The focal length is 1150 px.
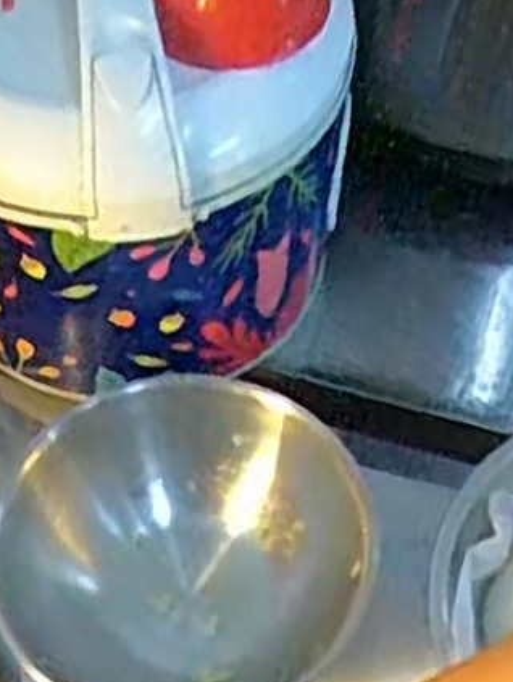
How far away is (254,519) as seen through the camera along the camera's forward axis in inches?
25.56

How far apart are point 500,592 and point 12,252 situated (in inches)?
12.47

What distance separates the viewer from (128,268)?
0.588 metres

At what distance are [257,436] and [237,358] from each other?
3.05 inches

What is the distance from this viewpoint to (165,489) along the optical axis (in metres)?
0.632

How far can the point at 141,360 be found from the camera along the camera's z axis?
0.674 metres

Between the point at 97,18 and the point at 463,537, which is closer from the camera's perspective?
the point at 97,18

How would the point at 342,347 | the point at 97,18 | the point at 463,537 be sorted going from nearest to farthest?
the point at 97,18 → the point at 463,537 → the point at 342,347

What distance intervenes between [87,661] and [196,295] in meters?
0.201

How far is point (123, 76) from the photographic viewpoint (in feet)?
1.756

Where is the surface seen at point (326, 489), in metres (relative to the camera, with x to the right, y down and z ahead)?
(0.038, 0.081, 0.626)

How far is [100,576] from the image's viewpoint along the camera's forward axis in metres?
0.606

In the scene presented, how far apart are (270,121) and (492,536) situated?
24.2 centimetres

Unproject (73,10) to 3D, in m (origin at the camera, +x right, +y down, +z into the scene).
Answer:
(-0.089, -0.160, 0.567)

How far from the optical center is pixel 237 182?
57.4cm

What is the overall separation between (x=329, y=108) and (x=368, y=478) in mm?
224

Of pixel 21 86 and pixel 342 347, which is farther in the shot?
pixel 342 347

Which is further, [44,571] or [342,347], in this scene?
[342,347]

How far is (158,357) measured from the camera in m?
0.666

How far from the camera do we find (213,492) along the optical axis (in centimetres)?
66.3

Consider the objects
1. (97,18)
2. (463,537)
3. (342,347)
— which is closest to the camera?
(97,18)

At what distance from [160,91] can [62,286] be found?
0.121 m

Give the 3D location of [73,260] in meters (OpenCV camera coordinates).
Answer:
(-0.093, -0.041, 0.585)
